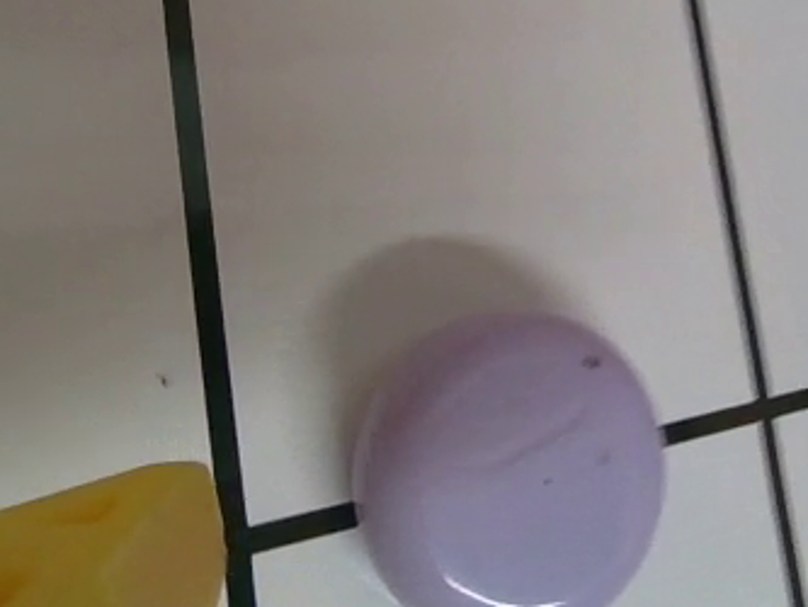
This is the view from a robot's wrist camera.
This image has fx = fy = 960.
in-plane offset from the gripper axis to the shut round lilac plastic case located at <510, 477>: Left: 0.3 cm; down: 2.9 cm.
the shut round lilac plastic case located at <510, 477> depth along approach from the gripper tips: 3.4 cm.
